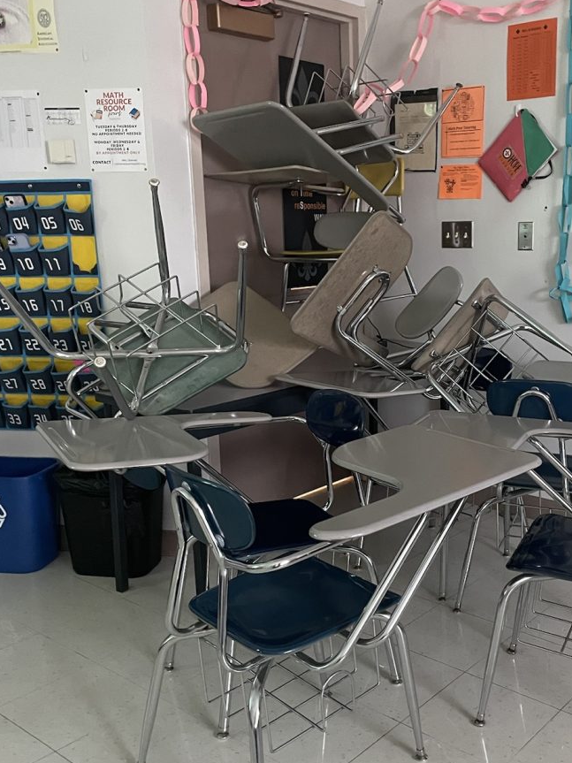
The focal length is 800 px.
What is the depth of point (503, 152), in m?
3.47
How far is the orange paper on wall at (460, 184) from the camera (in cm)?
364.5
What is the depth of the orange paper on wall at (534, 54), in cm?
333.6
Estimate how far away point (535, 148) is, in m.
3.38
